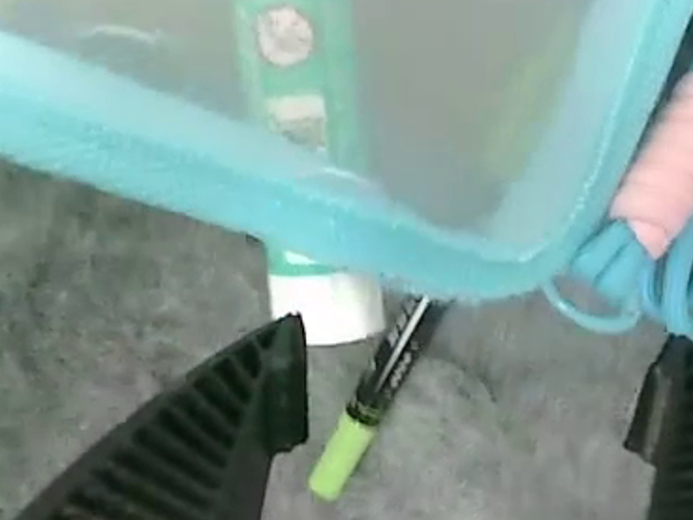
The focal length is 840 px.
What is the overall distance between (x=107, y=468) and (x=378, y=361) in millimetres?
129

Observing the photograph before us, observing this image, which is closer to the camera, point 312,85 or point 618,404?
point 312,85

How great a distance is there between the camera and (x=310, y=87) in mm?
193

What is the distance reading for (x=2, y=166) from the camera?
8.24 inches

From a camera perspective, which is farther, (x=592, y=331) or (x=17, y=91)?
(x=592, y=331)

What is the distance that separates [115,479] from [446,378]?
0.137 metres

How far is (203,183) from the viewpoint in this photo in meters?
0.145

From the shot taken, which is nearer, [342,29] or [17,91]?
[17,91]

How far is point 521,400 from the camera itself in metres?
0.226

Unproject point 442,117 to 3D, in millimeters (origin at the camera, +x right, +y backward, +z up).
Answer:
(22, -195, 33)

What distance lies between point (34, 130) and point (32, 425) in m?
0.122

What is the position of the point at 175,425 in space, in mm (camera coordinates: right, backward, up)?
(-21, -108, -21)

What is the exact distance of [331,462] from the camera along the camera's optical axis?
22.9 cm

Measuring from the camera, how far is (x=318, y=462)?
0.766 feet

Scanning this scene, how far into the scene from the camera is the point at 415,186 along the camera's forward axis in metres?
0.201

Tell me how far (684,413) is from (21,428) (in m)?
0.185

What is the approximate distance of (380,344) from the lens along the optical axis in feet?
0.730

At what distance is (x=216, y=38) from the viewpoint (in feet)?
0.628

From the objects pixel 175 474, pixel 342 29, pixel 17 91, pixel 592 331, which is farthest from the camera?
pixel 592 331

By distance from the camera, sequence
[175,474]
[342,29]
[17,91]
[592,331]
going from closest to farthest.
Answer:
1. [175,474]
2. [17,91]
3. [342,29]
4. [592,331]

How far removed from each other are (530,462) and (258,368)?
13.4 cm

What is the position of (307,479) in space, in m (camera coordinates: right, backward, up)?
(-0.011, -0.239, -0.061)

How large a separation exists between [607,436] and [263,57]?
0.441ft
